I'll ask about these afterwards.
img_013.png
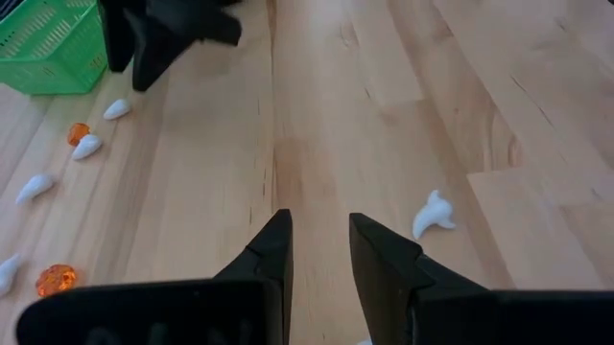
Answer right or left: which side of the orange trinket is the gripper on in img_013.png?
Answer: Right
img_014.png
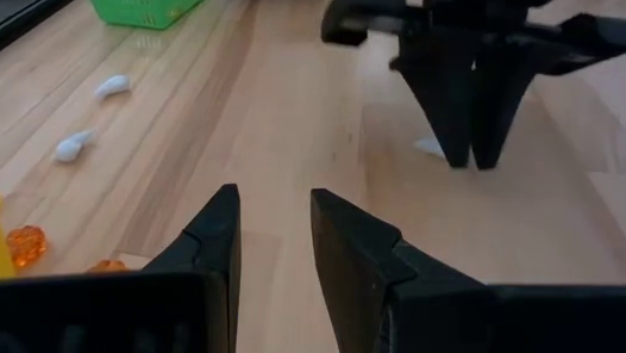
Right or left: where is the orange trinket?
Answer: Left
